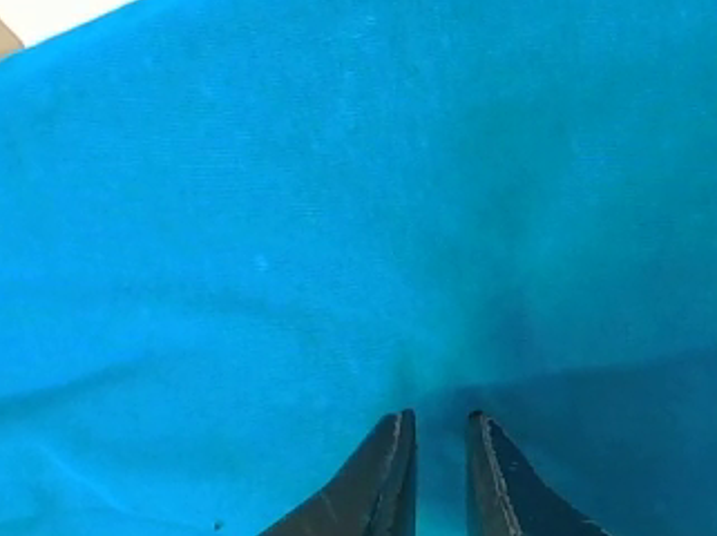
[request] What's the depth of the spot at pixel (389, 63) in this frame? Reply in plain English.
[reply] Looking through the camera, the spot at pixel (389, 63) is about 147 mm away.
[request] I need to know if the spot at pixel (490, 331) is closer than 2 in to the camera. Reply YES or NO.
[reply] NO.
